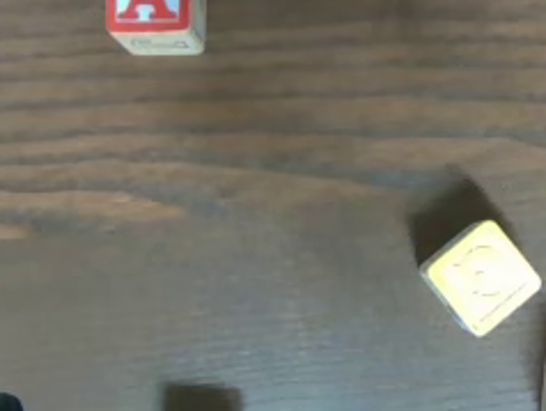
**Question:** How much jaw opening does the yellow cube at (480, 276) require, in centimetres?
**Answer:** Best guess: 3.1 centimetres.

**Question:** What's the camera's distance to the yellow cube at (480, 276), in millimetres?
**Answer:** It's 260 millimetres away.

